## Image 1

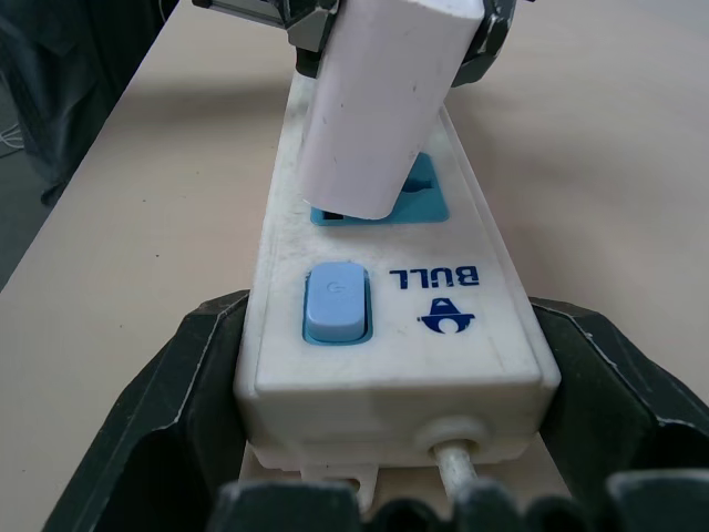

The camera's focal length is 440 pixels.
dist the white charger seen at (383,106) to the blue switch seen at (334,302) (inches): 1.6
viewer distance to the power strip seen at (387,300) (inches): 3.3
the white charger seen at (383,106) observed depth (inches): 3.4
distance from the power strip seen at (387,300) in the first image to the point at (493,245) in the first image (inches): 1.1
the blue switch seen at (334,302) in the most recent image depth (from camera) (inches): 3.2
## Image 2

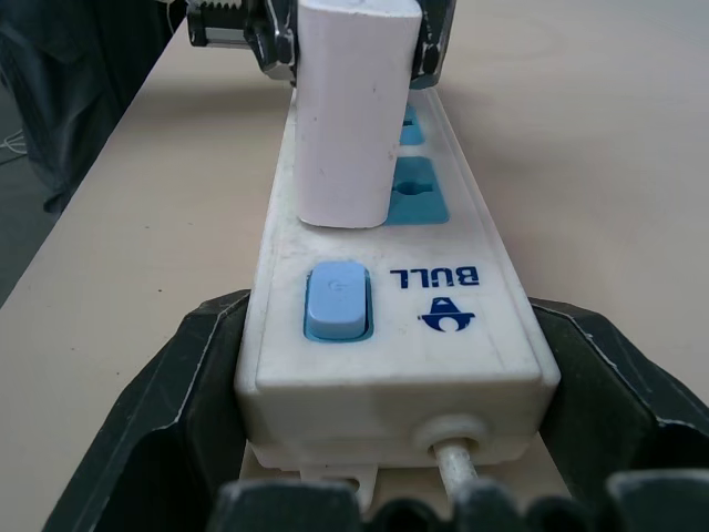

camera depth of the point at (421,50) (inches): 3.2
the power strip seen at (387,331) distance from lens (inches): 3.1
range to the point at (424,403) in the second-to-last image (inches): 2.9
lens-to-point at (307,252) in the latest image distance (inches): 3.8
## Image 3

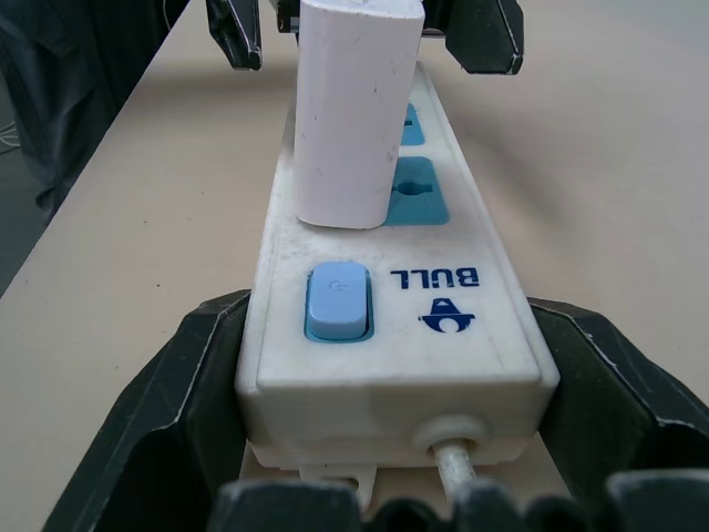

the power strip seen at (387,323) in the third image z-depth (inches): 3.2
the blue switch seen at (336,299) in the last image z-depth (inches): 3.2
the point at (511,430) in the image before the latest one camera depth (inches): 3.1
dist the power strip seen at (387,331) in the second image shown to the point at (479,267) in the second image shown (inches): 1.0
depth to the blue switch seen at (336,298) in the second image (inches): 3.2
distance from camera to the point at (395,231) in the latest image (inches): 3.9
